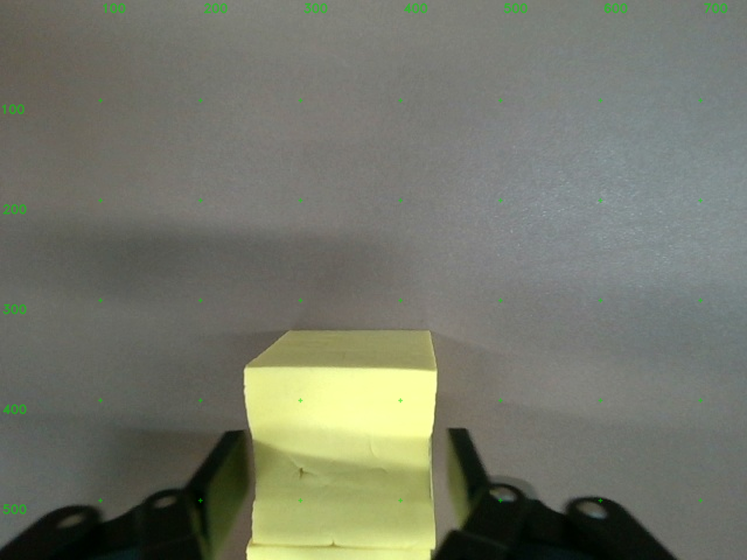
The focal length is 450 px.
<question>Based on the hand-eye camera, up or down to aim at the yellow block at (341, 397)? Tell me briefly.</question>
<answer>It's up.</answer>
